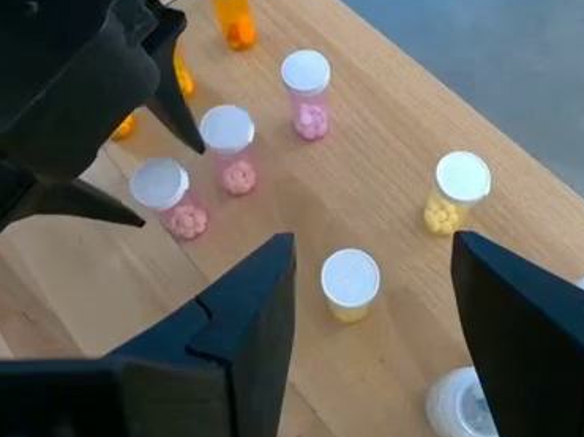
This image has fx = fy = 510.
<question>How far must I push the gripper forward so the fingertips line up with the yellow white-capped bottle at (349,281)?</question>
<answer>0.100 metres</answer>
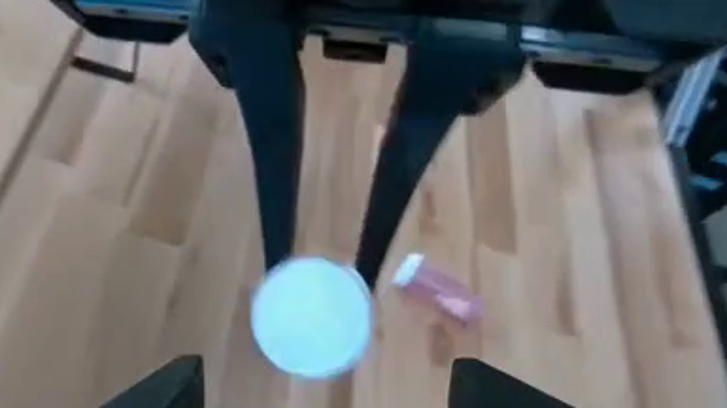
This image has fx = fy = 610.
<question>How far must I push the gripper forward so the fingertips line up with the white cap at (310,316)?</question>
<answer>0.024 metres</answer>
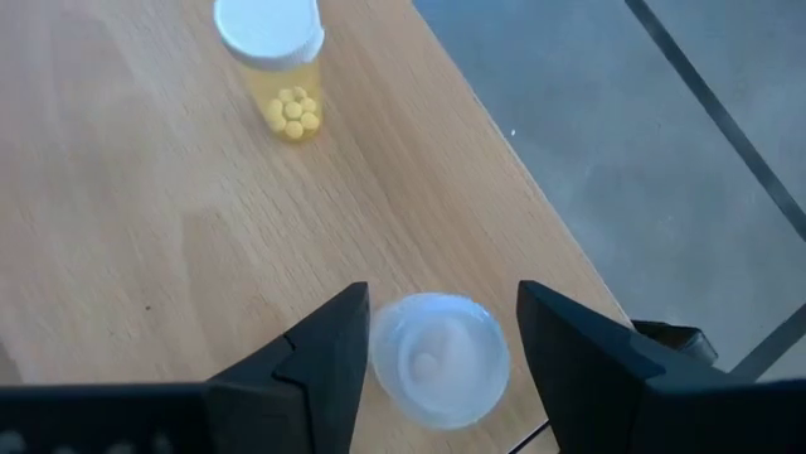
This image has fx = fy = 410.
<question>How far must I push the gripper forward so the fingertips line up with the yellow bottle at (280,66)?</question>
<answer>0.019 metres</answer>
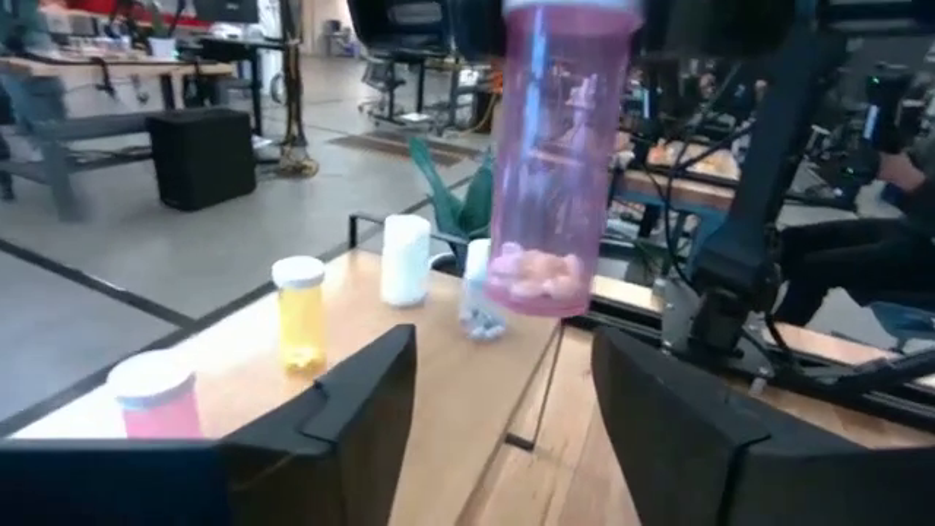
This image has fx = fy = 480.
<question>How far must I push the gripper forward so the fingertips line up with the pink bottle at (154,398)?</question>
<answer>0.042 metres</answer>
